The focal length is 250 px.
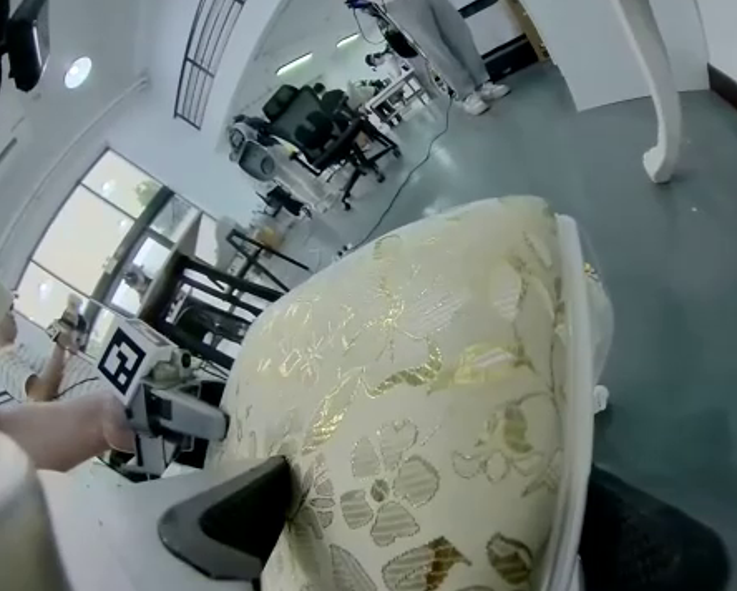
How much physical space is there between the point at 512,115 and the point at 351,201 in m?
1.447

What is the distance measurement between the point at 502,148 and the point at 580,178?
51.5 cm

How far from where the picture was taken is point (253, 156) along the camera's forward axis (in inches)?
91.09

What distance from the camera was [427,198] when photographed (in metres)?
1.197

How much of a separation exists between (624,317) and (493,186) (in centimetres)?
70.8

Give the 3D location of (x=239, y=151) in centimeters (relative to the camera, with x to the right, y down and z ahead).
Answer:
(-127.5, -140.2, 230.7)

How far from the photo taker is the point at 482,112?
4.681ft

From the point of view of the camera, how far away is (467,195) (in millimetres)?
961

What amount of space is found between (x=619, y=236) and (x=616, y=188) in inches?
7.22

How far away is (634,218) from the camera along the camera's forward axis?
37.7 centimetres

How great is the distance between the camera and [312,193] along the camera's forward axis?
8.880 feet

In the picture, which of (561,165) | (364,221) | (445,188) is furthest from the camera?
(364,221)

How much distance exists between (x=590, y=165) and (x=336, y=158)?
1.753 meters

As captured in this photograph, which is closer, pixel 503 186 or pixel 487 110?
pixel 503 186

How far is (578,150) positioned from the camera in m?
0.624

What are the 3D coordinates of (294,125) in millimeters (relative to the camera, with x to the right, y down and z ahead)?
(-676, -1470, 2057)

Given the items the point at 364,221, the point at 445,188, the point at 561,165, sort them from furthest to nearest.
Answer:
the point at 364,221, the point at 445,188, the point at 561,165

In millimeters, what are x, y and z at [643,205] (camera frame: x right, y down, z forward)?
(617, -251, 371)

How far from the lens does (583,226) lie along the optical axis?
0.481 m

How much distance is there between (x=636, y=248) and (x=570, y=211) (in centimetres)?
22.4

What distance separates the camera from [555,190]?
614mm

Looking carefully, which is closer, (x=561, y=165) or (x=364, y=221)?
(x=561, y=165)
